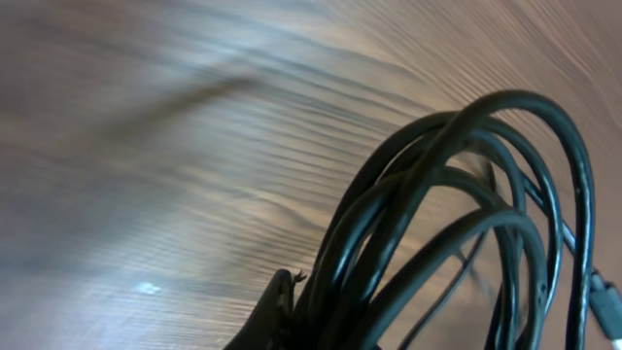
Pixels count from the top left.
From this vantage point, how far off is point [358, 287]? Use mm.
Approximately 69 millimeters.
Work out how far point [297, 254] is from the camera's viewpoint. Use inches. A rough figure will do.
Around 9 inches.
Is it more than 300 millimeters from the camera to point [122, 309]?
no
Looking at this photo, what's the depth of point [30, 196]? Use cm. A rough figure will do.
It's roughly 16 centimeters from the lens.
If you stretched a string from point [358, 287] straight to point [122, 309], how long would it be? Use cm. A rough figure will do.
~19 centimeters
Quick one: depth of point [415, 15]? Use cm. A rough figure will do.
Around 21 centimeters.
